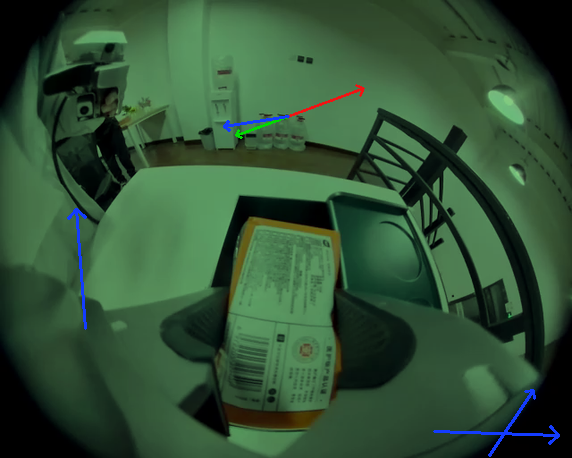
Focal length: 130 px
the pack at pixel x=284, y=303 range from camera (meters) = 0.076
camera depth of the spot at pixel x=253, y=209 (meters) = 0.177
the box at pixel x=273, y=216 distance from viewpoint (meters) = 0.183
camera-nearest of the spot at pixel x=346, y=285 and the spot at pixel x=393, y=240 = spot at pixel x=346, y=285
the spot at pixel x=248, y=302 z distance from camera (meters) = 0.076
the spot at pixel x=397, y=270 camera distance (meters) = 0.123
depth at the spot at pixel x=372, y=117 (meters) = 1.622
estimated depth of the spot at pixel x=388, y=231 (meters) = 0.149
